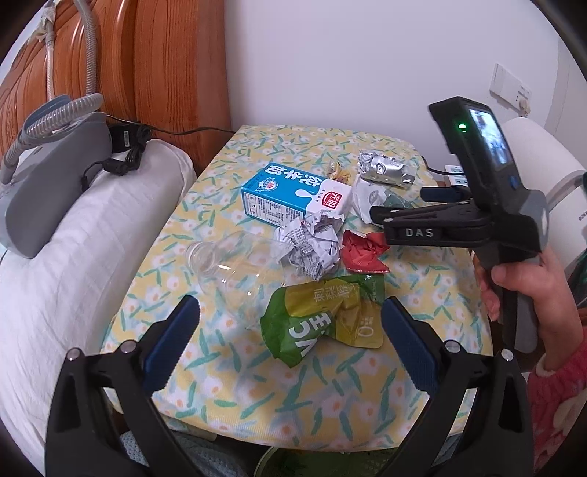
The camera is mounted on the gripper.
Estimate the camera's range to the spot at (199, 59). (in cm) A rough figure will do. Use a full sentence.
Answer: The spot at (199, 59) is at a depth of 26 centimeters.
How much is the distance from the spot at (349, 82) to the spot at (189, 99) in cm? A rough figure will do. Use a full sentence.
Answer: The Euclidean distance from the spot at (349, 82) to the spot at (189, 99) measures 32 centimeters.
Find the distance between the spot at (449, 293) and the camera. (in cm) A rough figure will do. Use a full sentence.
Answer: In camera coordinates, the spot at (449, 293) has a depth of 19 centimeters.
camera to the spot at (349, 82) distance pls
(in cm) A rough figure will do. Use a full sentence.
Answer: As far as I can tell, the spot at (349, 82) is 39 centimeters from the camera.
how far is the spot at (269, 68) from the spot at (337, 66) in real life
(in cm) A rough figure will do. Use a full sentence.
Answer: The distance separating the spot at (337, 66) and the spot at (269, 68) is roughly 14 centimeters.
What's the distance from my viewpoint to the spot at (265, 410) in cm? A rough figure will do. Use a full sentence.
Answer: As far as I can tell, the spot at (265, 410) is 13 centimeters from the camera.
